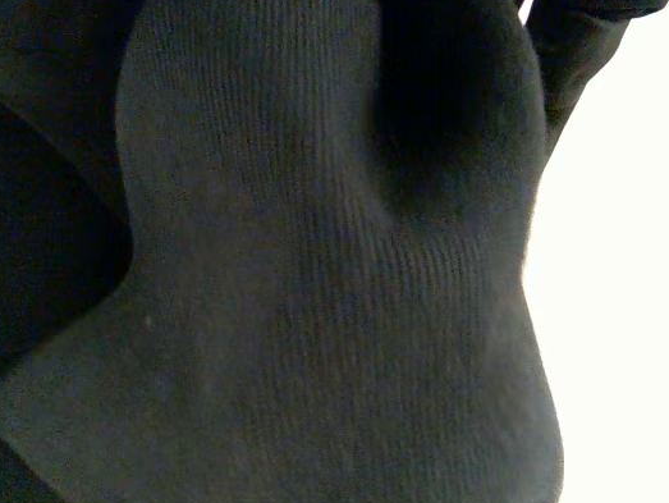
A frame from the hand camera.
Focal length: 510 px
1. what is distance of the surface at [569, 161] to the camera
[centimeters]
51.2 centimeters.
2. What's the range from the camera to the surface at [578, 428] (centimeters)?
46.5 centimeters.
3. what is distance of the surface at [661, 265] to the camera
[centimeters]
49.3 centimeters.
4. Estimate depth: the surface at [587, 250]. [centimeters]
49.7 centimeters.
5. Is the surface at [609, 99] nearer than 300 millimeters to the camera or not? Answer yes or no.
No.
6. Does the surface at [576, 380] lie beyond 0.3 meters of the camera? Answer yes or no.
Yes.
